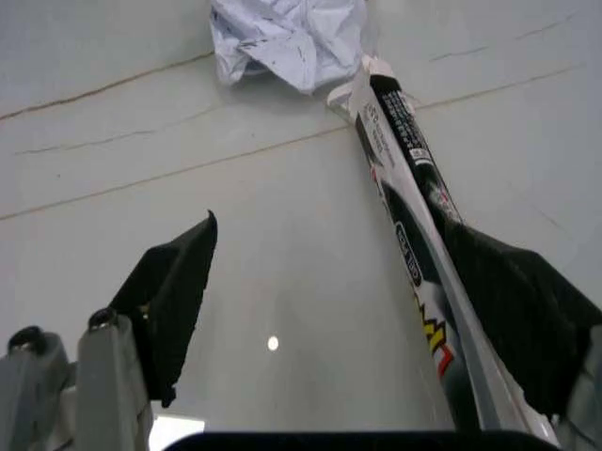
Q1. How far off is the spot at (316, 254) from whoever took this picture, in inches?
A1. 6.5 in or so.

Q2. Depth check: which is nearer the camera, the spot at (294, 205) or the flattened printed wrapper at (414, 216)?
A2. Closer: the flattened printed wrapper at (414, 216)

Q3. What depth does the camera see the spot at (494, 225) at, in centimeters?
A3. I'd say 15.9 cm.

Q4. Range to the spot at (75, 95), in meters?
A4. I'd estimate 0.266 m.

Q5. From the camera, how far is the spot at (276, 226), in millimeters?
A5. I'd say 176 mm.

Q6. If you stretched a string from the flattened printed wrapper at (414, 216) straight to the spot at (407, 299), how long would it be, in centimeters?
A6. About 3.2 cm.

